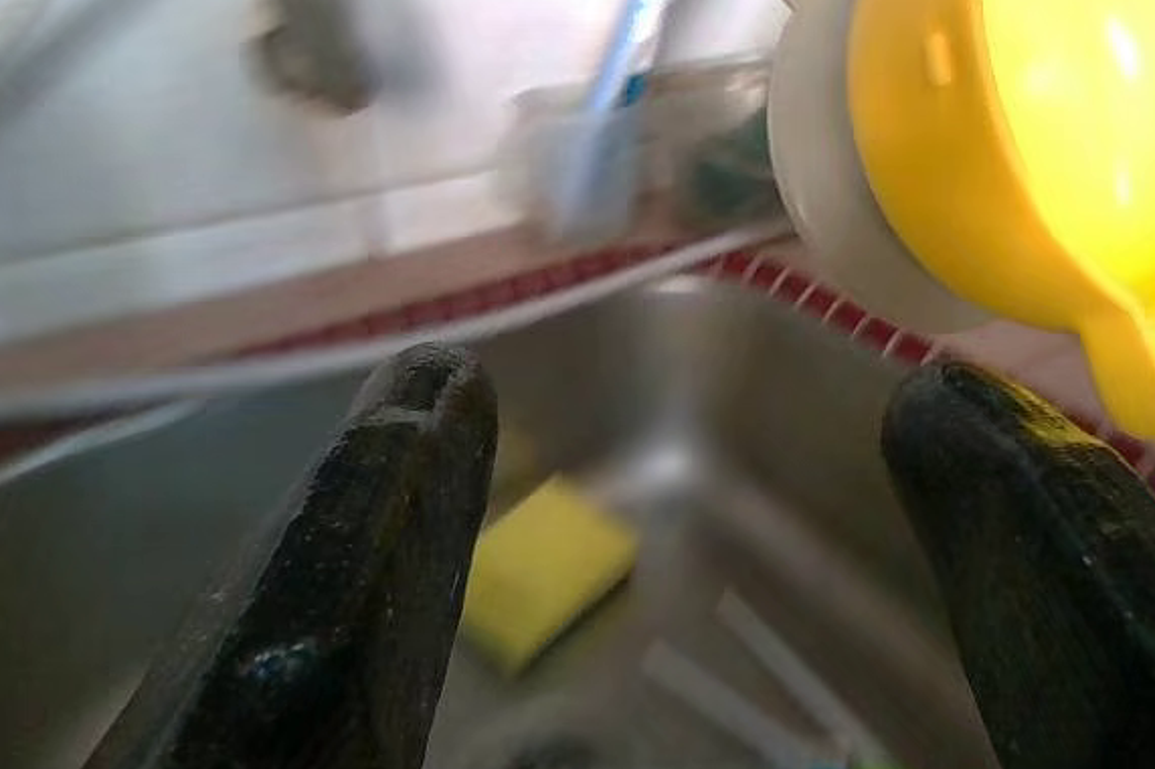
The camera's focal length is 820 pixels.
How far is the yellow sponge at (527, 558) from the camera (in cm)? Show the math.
True size ≈ 6.8 cm
Edge pixels: (495, 522), (577, 614)
Size in the image = √((577 - 495)² + (614 - 522)²) = 123 px
Depth = focal length × true size / size in the image = 820 × 6.8 / 123 = 45.3 cm
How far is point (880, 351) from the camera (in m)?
0.390
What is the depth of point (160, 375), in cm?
34.0
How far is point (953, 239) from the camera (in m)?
0.157
